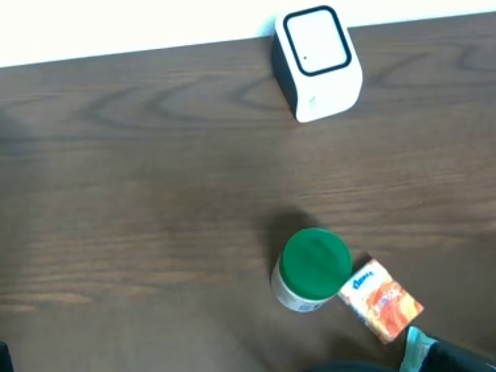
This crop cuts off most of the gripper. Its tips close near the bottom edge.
- How far forward until the jaws are level with the orange snack wrapper at column 376, row 297?
- I'd say 29.4 centimeters.
- left or right for the orange snack wrapper at column 376, row 297
- Easy: right.
